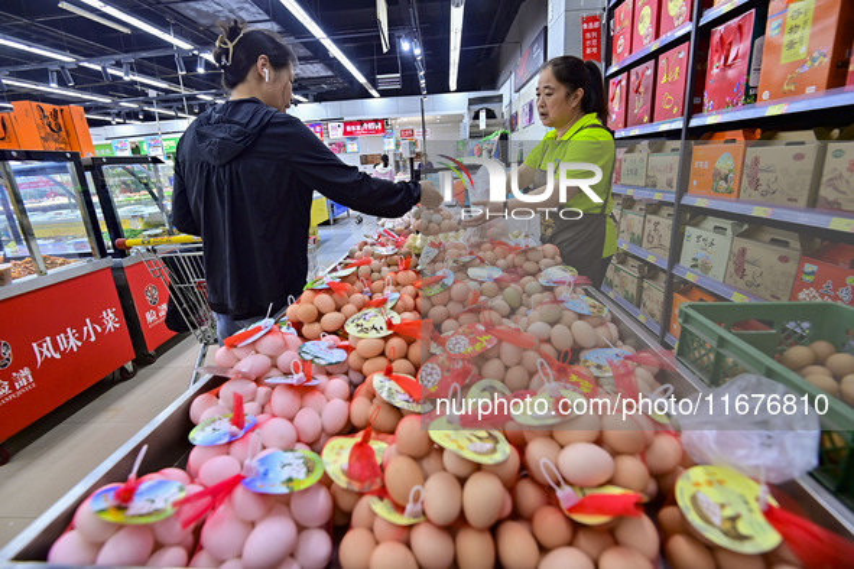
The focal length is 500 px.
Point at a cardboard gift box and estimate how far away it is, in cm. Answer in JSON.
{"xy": [734, 62], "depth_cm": 171.5}
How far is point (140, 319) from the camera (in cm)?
256.5
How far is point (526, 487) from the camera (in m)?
0.66
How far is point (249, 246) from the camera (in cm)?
132.6
